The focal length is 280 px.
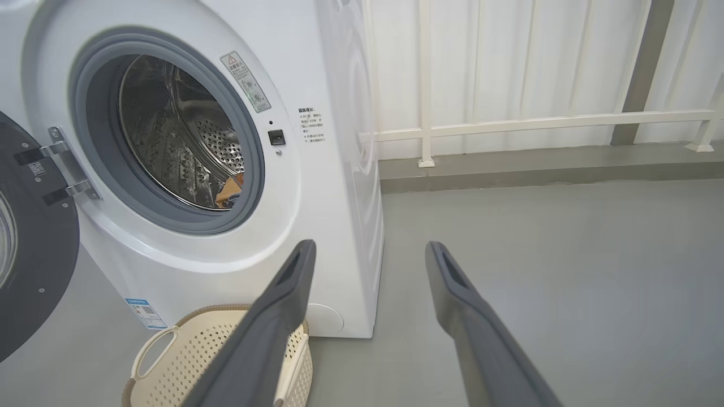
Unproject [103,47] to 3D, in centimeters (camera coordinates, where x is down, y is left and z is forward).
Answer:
(-21.2, 35.0, 35.9)

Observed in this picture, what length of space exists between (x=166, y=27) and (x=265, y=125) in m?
0.167

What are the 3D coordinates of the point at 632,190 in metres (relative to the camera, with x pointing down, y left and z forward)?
(-0.046, -0.983, 0.967)

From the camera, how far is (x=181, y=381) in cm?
50.9

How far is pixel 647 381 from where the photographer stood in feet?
1.396

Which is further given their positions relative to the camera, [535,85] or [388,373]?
[535,85]

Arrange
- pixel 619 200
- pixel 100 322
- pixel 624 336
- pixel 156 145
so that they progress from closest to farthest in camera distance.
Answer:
1. pixel 624 336
2. pixel 156 145
3. pixel 100 322
4. pixel 619 200

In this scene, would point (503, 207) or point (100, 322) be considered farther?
point (503, 207)

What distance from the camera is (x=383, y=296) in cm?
67.7

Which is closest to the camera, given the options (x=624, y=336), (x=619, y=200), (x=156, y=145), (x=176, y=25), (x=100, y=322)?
(x=176, y=25)

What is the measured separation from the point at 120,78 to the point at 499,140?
4.023 ft

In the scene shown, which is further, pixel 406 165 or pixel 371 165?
pixel 406 165

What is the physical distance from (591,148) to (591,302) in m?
0.853

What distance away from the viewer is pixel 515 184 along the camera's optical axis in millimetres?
1104

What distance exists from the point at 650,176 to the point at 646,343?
852mm

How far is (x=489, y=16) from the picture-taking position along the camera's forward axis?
3.084ft

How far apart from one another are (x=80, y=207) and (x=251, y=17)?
0.479m

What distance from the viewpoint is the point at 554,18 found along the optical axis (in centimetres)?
92.6

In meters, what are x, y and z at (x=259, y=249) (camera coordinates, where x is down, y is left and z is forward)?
(0.085, 0.183, 0.503)

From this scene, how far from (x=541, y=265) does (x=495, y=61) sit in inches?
29.30

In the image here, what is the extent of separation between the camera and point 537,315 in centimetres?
57.8

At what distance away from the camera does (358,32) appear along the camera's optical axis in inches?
21.14

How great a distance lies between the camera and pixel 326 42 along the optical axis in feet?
1.070
